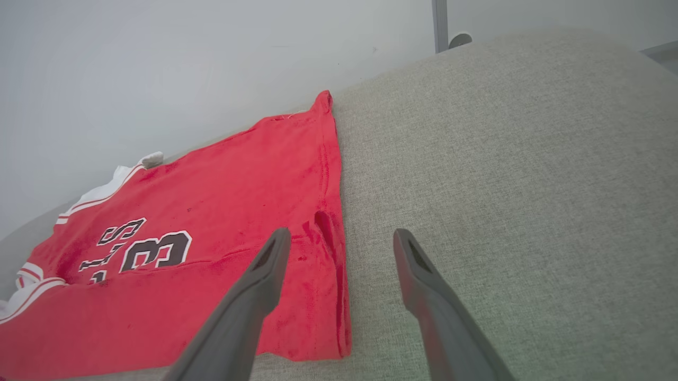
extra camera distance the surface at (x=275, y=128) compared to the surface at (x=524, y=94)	3.4 inches
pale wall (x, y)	(x=158, y=64)
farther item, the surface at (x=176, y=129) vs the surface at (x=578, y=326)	The surface at (x=176, y=129)
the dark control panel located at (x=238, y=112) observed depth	Dark control panel not visible
